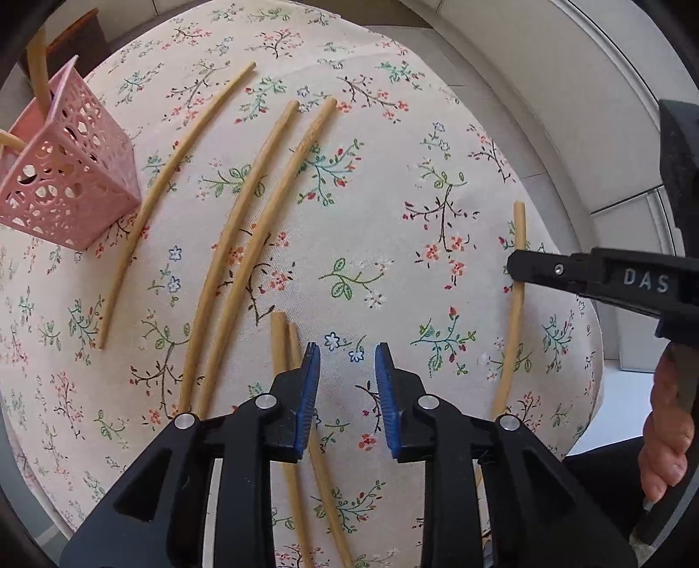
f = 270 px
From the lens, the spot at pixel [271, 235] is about 145 millimetres away.
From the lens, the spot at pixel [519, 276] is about 140 millimetres away.
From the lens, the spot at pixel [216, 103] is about 144 millimetres away.
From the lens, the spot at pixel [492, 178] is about 174 millimetres away.
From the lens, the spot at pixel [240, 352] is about 135 millimetres away.
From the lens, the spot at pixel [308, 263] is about 147 millimetres away.
